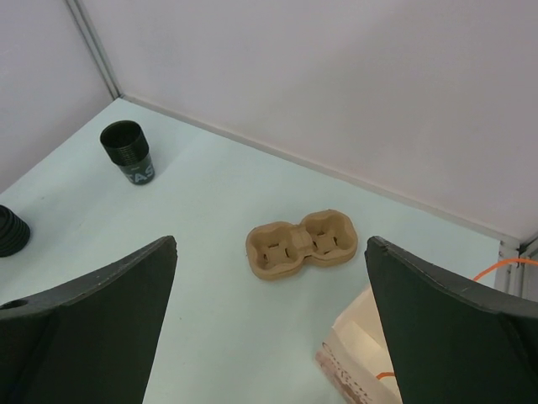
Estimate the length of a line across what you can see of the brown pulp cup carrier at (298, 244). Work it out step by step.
True span ≈ 21.2 cm
Edges: (248, 257), (354, 231)
Span in the image = √((354 − 248)² + (257 − 231)²) = 109 px
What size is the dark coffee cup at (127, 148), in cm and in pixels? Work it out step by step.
True span ≈ 15.1 cm
Edges: (115, 123), (145, 183)
Span in the image = √((145 − 115)² + (183 − 123)²) = 67 px
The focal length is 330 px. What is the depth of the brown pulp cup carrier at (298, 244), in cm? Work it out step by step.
Distance from the camera = focal length × true span ÷ span in the image = 330 × 21.2 ÷ 109 = 64.2 cm
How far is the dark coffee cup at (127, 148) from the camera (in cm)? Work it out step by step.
Distance from the camera = focal length × true span ÷ span in the image = 330 × 15.1 ÷ 67 = 74.4 cm
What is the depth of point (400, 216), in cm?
74.8
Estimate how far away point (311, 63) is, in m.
0.648
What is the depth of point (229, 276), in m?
0.670
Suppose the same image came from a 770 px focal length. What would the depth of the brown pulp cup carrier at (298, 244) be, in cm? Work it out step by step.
Distance from the camera = focal length × true span ÷ span in the image = 770 × 21.2 ÷ 109 = 149.8 cm
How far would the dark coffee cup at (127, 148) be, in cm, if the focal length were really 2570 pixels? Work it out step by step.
Distance from the camera = focal length × true span ÷ span in the image = 2570 × 15.1 ÷ 67 = 579.2 cm
